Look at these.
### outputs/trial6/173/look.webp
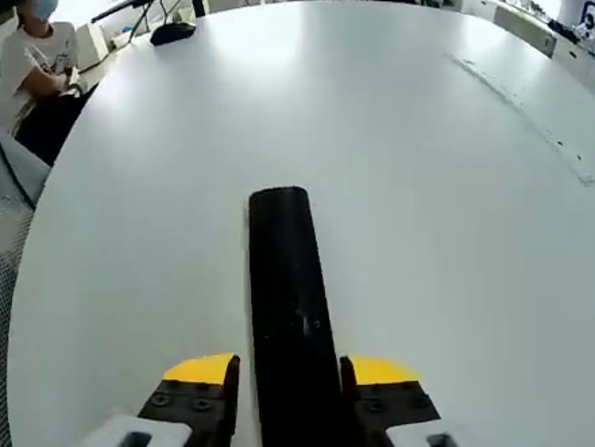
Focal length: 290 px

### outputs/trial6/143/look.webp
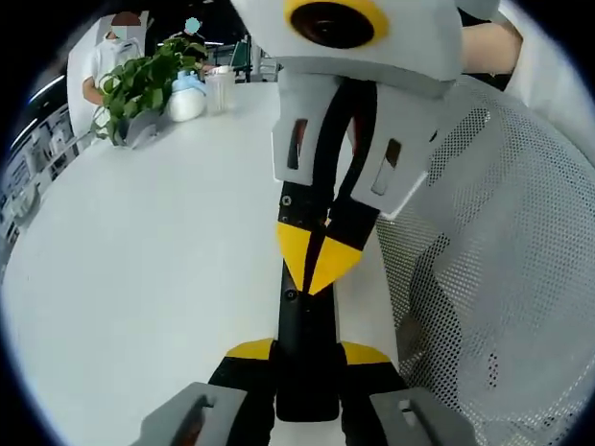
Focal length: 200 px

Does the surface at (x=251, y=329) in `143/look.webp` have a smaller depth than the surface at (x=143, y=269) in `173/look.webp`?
yes
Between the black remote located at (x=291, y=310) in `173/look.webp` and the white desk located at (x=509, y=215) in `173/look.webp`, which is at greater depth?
the white desk
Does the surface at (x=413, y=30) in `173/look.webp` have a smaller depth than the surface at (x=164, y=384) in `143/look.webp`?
no
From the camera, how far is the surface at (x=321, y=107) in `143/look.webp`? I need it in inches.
approximately 3.3 inches
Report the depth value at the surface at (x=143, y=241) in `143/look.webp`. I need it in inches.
approximately 6.8 inches
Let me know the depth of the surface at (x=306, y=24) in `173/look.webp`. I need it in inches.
approximately 17.8 inches
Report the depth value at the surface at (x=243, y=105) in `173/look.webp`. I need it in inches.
approximately 10.5 inches
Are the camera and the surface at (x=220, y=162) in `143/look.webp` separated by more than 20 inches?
no
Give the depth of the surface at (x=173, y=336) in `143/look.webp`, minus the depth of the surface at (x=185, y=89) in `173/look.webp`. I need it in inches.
-7.4 inches
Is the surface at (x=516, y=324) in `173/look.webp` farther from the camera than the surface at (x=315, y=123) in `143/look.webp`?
yes
